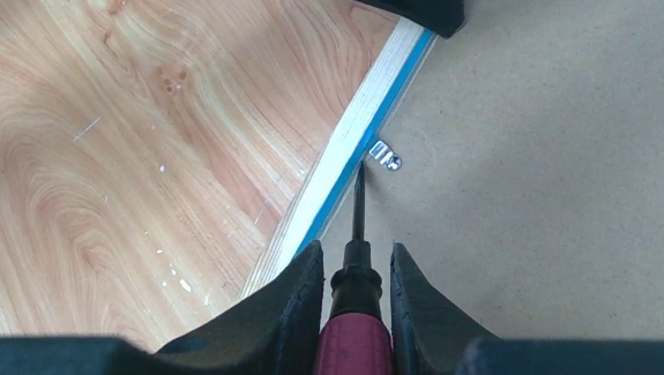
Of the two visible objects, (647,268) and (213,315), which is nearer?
(647,268)

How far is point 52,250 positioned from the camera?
0.303 meters

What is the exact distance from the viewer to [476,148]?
21.5 cm

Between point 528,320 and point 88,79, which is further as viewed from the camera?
point 88,79

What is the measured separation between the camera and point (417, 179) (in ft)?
0.728

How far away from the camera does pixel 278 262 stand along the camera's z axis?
0.239m

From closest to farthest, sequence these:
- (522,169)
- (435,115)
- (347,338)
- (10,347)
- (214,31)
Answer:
(10,347) < (347,338) < (522,169) < (435,115) < (214,31)

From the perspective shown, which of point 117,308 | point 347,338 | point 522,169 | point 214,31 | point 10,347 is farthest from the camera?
point 214,31

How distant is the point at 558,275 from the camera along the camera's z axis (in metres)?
0.187

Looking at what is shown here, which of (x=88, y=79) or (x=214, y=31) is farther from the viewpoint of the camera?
(x=88, y=79)

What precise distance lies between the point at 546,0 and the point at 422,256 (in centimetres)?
13.1

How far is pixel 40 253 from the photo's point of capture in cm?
30.6

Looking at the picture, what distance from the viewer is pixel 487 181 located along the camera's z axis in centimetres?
21.0

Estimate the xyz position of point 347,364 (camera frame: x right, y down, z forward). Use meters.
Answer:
(0.003, 0.035, 0.100)

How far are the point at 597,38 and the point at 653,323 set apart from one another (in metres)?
0.121

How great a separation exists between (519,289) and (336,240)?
8.3cm

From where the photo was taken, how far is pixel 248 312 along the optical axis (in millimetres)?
94

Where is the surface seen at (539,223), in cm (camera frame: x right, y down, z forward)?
(8.5, 1.5, 19.6)

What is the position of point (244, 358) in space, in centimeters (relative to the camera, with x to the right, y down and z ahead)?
(-1.2, 2.3, 6.8)

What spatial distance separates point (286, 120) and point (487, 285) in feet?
0.434

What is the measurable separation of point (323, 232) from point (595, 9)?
159 mm

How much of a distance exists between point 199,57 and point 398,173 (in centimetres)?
15.2

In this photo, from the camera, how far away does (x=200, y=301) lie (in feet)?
0.826
